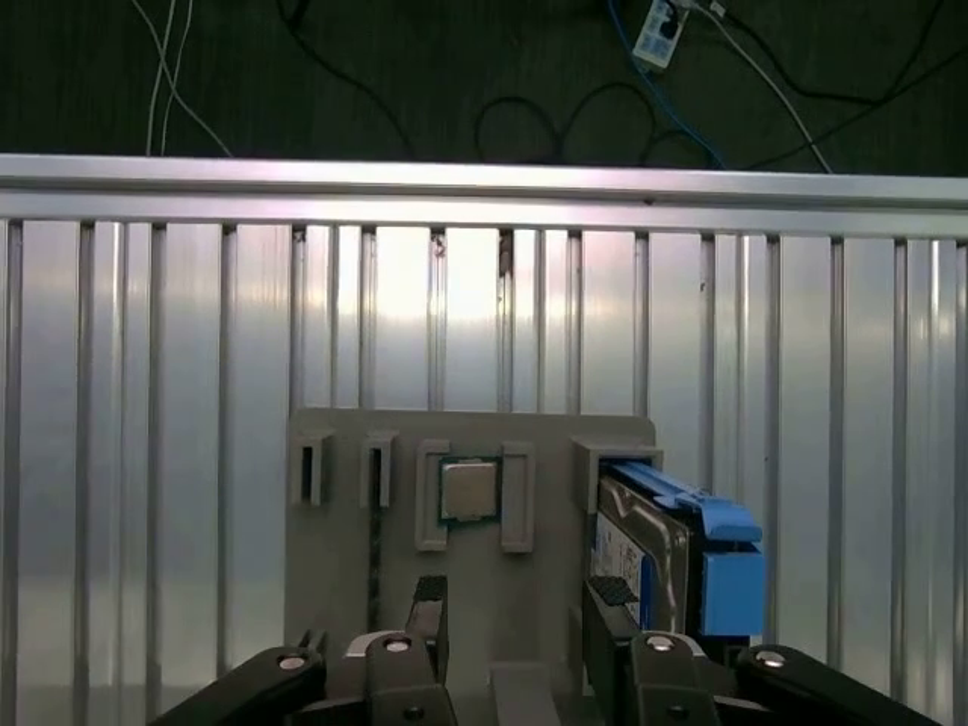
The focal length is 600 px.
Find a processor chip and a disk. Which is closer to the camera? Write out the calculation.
Processor chip: at (469, 489), depth ≈ 33.0 cm
Disk: at (654, 555), depth ≈ 22.2 cm
Depths: 22.2 < 33.0
Closer to the camera: disk
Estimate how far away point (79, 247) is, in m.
0.339
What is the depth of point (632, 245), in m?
0.353
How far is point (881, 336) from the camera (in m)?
0.359
